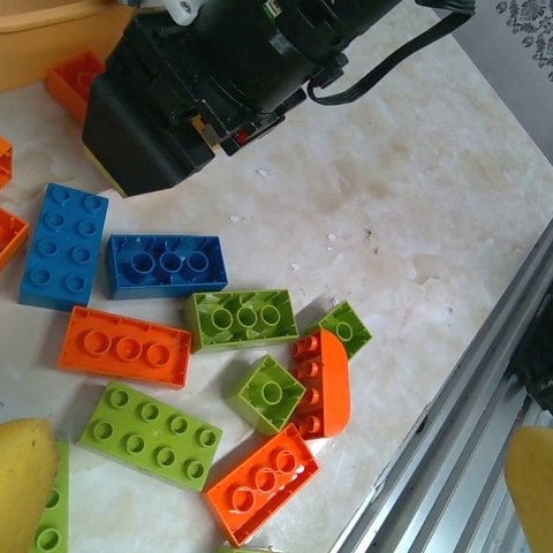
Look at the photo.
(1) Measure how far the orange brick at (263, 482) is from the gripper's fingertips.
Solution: Something like 17 cm.
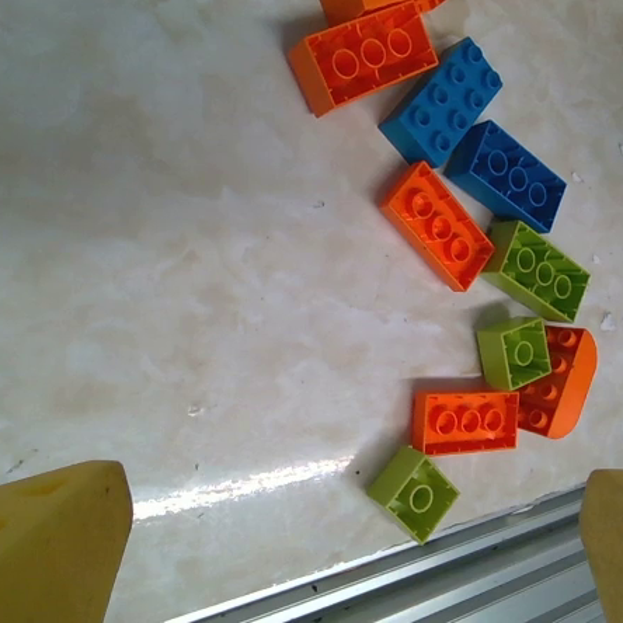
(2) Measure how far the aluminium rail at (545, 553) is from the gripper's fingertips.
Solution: Something like 30 cm.
